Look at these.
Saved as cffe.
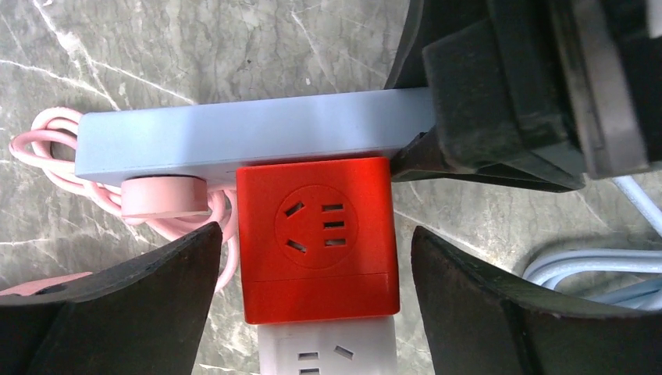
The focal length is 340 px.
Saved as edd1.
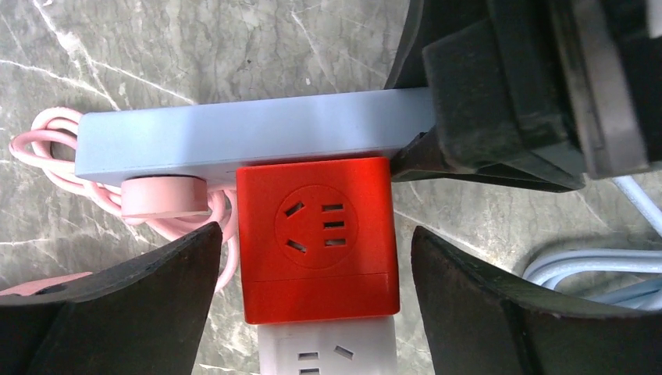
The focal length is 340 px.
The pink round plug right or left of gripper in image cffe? left
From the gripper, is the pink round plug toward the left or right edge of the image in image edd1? left
